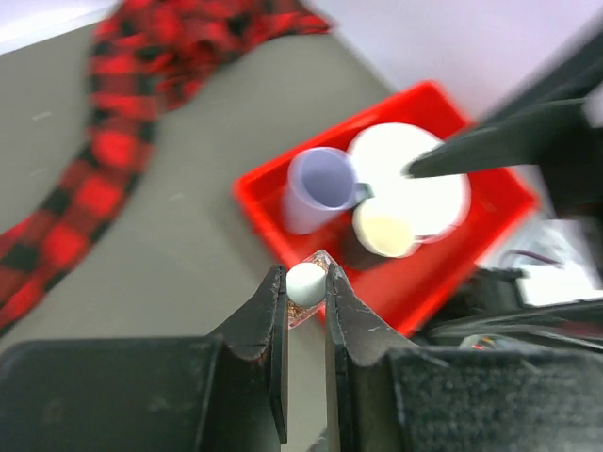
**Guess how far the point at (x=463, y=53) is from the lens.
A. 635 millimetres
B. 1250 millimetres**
A

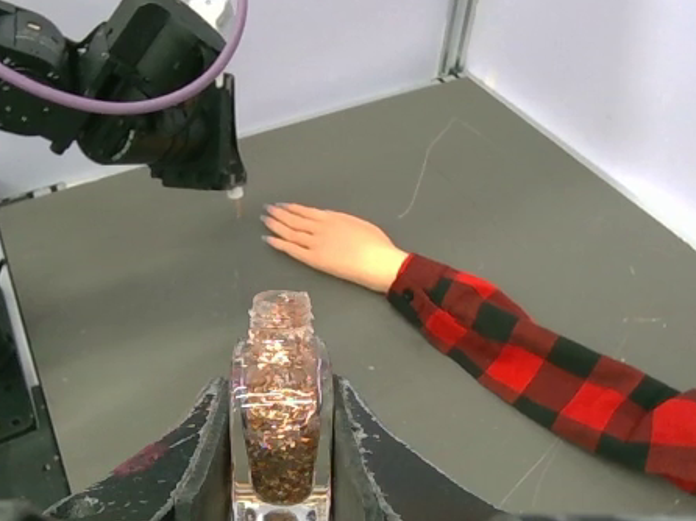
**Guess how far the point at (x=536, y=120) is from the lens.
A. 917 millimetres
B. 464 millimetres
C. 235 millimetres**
A

